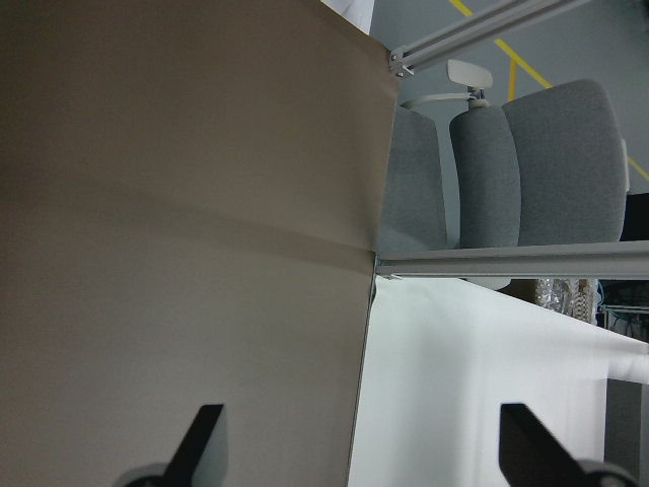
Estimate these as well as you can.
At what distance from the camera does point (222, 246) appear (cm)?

50.1 cm

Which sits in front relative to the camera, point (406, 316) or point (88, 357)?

point (88, 357)

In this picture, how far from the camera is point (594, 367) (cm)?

114.6 cm

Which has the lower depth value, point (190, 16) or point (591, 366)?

point (190, 16)

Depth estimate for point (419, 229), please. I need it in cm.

122.5 cm

